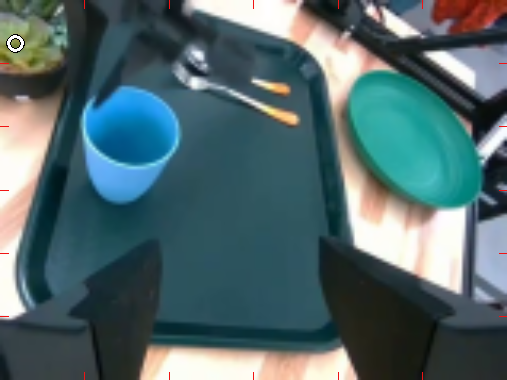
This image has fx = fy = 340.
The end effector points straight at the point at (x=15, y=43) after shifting 18.9 centimetres to the left and 7.8 centimetres up.
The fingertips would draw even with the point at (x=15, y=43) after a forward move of 24.4 centimetres.
